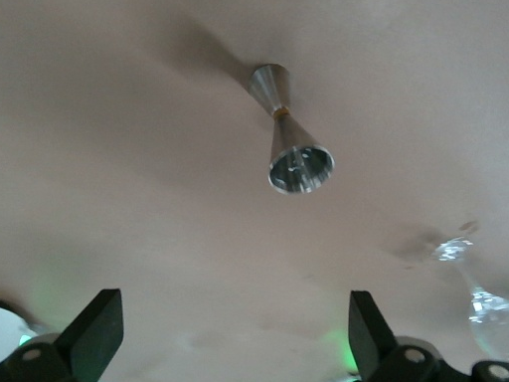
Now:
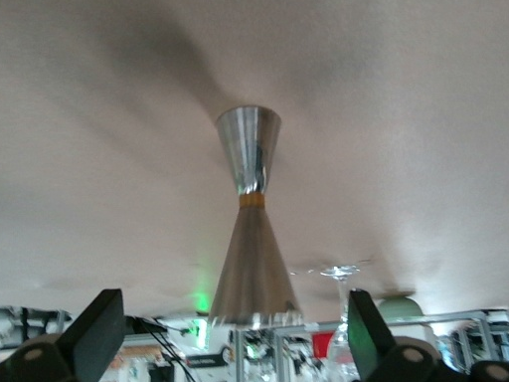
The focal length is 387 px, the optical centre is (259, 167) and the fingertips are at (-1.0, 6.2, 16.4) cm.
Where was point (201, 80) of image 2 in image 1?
[225, 57]
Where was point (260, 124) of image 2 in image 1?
[274, 75]
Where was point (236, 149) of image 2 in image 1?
[261, 93]
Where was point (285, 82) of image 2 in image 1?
[273, 37]
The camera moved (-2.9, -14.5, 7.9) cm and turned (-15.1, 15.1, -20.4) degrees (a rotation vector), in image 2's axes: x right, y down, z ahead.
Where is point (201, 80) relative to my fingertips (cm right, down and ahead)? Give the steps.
Match in image 1: (225, 57)
Lens distortion: small
With the camera's turn undone = (225, 57) rotated by (15.1, -15.1, 20.4) degrees = (177, -99)
Shift in y = -99 − 80 = -179 px
Pixels from centre = -99 − 167 = -266 px
Depth = (focal length × move down − pixels from centre × move ahead) ÷ shift = (387 × (-14.5) − (-266) × 7.9) ÷ (-179) = (-5611.5 − (-2101.4)) ÷ (-179) = -3510.1 ÷ (-179) = 19.6 cm
Right of the camera = (x − centre x) × depth ÷ focal length = (201 − 259) × 19.6 ÷ 387 = -2.9 cm
Down from the camera = (y − centre y) × depth ÷ focal length = (80 − 167) × 19.6 ÷ 387 = -4.4 cm
From the fingertips = (right, down, depth) − fingertips = (-2.9, -4.4, 19.6) − (-1.0, 6.2, 16.4) = (-1.9, -10.6, 3.2) cm
Would closing now pinch that exact spot? no
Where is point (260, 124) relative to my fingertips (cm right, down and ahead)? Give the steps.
Match in image 1: (274, 75)
Lens distortion: small
With the camera's turn undone = (274, 75) rotated by (15.1, -15.1, 20.4) degrees = (223, -50)
Shift in y = -50 − 124 = -174 px
Pixels from centre = -50 − 167 = -217 px
Depth = (focal length × move down − pixels from centre × move ahead) ÷ shift = (387 × (-14.5) − (-217) × 7.9) ÷ (-174) = (-5611.5 − (-1714.3)) ÷ (-174) = -3897.2 ÷ (-174) = 22.4 cm
Right of the camera = (x − centre x) × depth ÷ focal length = (260 − 259) × 22.4 ÷ 387 = 0.1 cm
Down from the camera = (y − centre y) × depth ÷ focal length = (124 − 167) × 22.4 ÷ 387 = -2.5 cm
From the fingertips = (right, down, depth) − fingertips = (0.1, -2.5, 22.4) − (-1.0, 6.2, 16.4) = (1.1, -8.7, 6.0) cm
Would closing now pinch that exact spot? no
